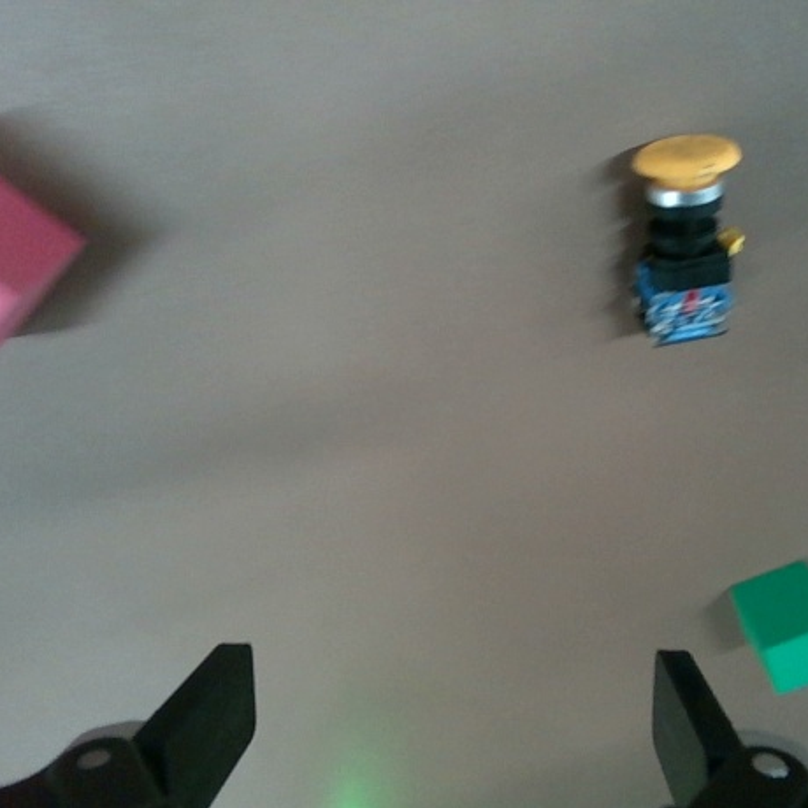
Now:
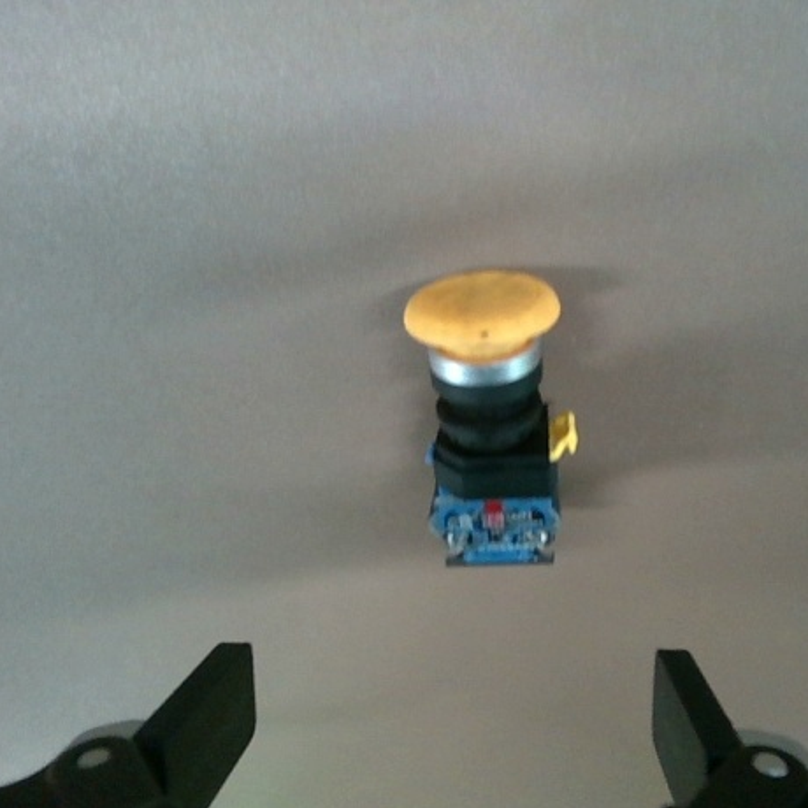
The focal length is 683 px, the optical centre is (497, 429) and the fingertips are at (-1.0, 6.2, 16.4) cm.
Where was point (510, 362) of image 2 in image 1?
[705, 191]
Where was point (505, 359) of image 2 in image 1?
[706, 186]
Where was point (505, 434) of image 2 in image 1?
[700, 242]
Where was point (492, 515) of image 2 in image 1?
[691, 302]
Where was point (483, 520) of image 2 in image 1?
[685, 307]
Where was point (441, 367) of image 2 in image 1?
[658, 198]
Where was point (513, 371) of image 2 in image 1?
[707, 197]
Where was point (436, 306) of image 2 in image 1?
[655, 155]
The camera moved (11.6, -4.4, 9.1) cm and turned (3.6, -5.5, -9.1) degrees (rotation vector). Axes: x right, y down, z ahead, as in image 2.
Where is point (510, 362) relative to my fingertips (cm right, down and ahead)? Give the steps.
Same point in image 1: (705, 191)
Lens distortion: small
With the camera's turn undone = (705, 191) rotated by (-3.6, 5.5, 9.1) degrees = (807, 272)
Shift in x = 807 - 510 = 297 px
Pixels from centre = 807 - 497 = 310 px
Depth = (focal length × move right - pixels from centre × move ahead) / shift = (683 × 11.6 - 310 × 9.1) / 297 = (7922.8 - 2821) / 297 = 5101.8 / 297 = 17.2 cm
Right of the camera = (x - centre x) × depth / focal length = (510 - 497) × 17.2 / 683 = 0.3 cm
Down from the camera = (y - centre y) × depth / focal length = (362 - 429) × 17.2 / 683 = -1.7 cm
From the fingertips = (right, down, depth) - fingertips = (0.3, -1.7, 17.2) - (-1.0, 6.2, 16.4) = (1.3, -7.9, 0.8) cm
Between the fingers? no
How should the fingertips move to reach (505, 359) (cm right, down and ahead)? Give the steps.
Same point in image 1: (706, 186)
Lens distortion: small
With the camera's turn undone = (706, 186) rotated by (-3.6, 5.5, 9.1) degrees = (809, 267)
Shift in x = 809 - 505 = 304 px
Pixels from centre = 809 - 497 = 312 px
Depth = (focal length × move right - pixels from centre × move ahead) / shift = (683 × 11.6 - 312 × 9.1) / 304 = (7922.8 - 2839.2) / 304 = 5083.6 / 304 = 16.7 cm
Right of the camera = (x - centre x) × depth / focal length = (505 - 497) × 16.7 / 683 = 0.2 cm
Down from the camera = (y - centre y) × depth / focal length = (359 - 429) × 16.7 / 683 = -1.7 cm
From the fingertips = (right, down, depth) - fingertips = (0.2, -1.7, 16.7) - (-1.0, 6.2, 16.4) = (1.2, -7.9, 0.3) cm
Between the fingers? no
